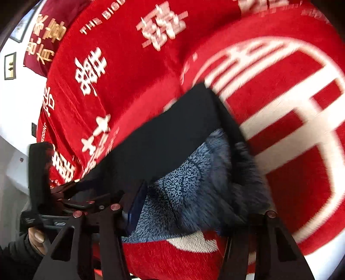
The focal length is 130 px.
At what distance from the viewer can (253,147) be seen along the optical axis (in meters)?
0.091

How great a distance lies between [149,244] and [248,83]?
0.672ft

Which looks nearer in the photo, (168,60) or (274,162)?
(274,162)

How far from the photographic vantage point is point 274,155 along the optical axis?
7.5 cm

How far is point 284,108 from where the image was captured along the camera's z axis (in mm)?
74

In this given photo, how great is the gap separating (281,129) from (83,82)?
0.632 m

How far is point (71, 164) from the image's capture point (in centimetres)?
77.6

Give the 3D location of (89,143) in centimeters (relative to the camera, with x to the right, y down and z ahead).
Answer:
(-44.3, -2.1, 60.1)

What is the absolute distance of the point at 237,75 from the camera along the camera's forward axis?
0.405ft

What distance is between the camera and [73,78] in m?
0.409

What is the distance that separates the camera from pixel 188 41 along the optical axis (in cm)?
31.8

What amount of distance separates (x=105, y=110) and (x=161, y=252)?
516 mm

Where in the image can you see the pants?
(172, 138)

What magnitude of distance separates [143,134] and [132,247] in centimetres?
15.2

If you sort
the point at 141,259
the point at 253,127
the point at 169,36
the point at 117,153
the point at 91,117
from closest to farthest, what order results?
1. the point at 253,127
2. the point at 141,259
3. the point at 117,153
4. the point at 169,36
5. the point at 91,117

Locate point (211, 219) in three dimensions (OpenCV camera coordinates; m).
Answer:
(0.025, 0.048, 0.077)

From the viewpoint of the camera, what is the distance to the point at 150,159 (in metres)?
0.143

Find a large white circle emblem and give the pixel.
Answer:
(301, 129)

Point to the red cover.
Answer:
(150, 64)
